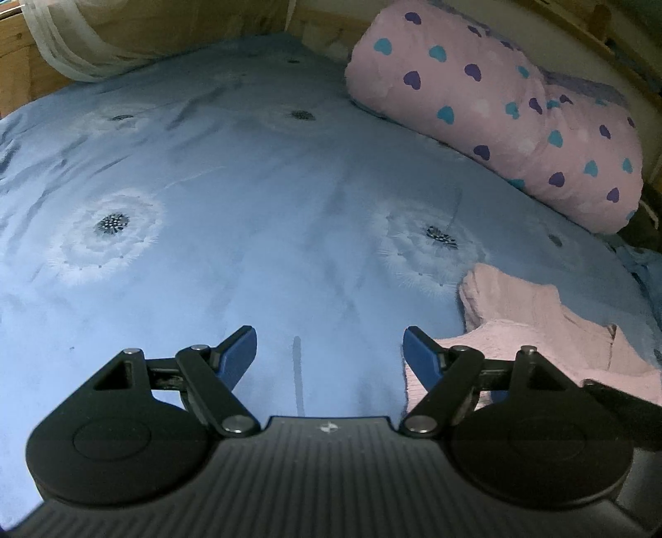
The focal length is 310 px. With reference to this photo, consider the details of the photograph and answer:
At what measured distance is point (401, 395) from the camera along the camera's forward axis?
0.217m

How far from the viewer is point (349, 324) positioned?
0.255 meters

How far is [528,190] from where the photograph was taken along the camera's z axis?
0.626 m

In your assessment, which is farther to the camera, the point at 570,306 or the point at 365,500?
the point at 570,306

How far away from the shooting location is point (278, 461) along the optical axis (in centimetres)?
4.9

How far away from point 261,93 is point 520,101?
1.973 feet

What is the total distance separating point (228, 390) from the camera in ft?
0.243

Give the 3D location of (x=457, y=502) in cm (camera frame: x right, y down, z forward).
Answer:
(2.1, 4.1, 3.7)

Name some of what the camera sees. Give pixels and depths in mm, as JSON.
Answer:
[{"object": "pink heart-print pillow", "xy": [516, 123], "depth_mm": 548}, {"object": "blue bedsheet", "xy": [231, 231], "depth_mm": 298}]

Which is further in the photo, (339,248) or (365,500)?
(339,248)

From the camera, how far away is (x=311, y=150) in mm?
471

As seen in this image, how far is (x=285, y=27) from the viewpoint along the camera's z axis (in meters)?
1.100

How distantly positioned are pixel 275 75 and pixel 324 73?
262 mm

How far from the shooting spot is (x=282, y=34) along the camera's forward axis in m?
1.093

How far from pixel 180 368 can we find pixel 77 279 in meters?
0.218

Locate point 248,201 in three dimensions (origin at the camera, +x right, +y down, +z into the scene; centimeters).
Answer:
(-9.3, -6.8, 33.8)

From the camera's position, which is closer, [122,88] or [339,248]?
[339,248]

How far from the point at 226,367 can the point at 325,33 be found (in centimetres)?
143.9
